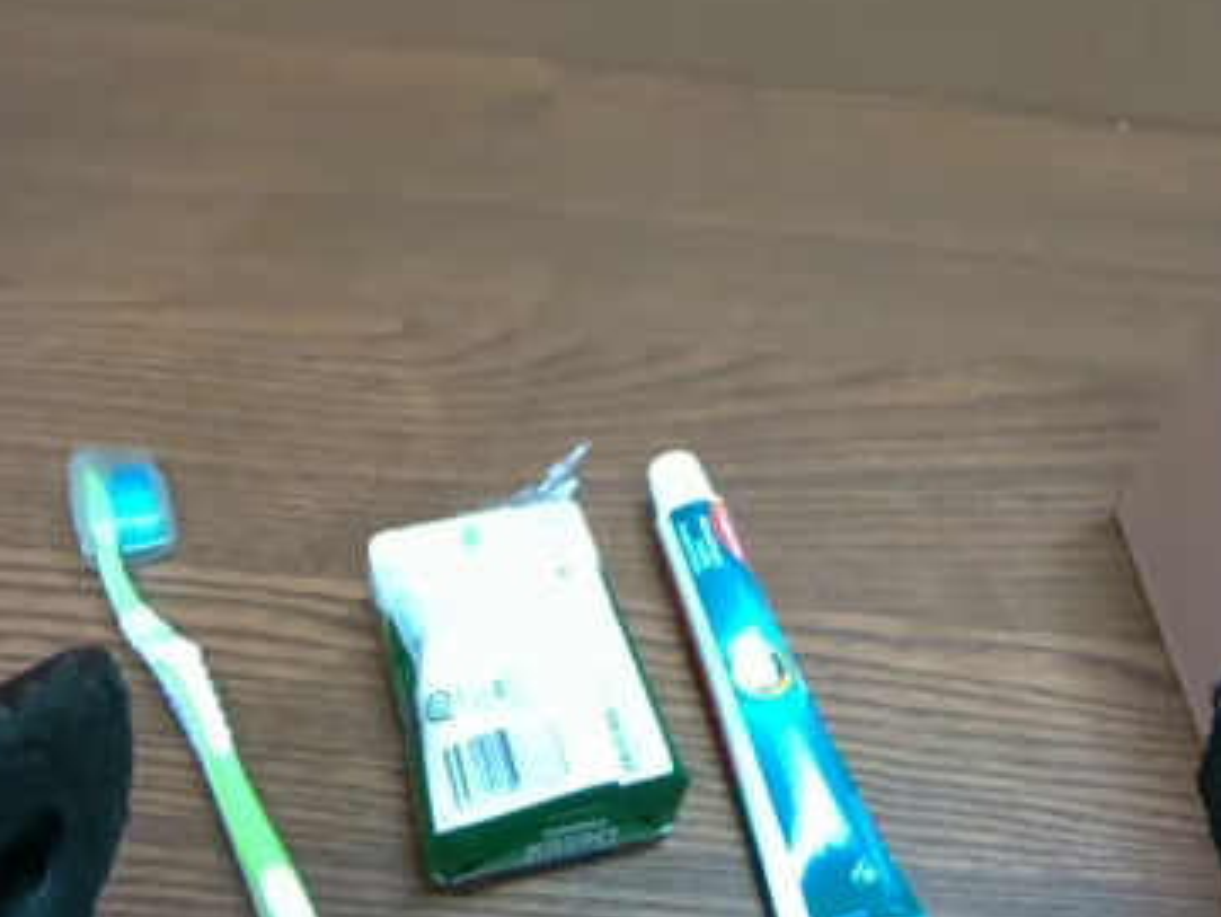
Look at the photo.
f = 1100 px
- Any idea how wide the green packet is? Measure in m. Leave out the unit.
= 0.055
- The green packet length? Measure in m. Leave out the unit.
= 0.086
